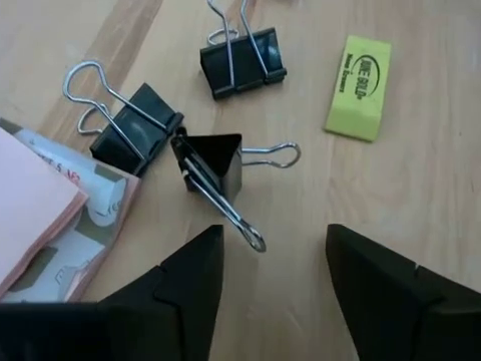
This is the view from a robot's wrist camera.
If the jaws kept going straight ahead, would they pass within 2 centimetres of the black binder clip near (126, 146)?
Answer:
No
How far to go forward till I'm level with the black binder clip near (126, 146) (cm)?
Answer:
1.9 centimetres more.
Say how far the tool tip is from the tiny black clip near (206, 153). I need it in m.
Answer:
I estimate 0.037 metres.
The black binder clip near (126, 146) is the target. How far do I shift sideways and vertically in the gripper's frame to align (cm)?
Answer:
It's 5.3 centimetres left and 2.6 centimetres up in the gripper's frame.
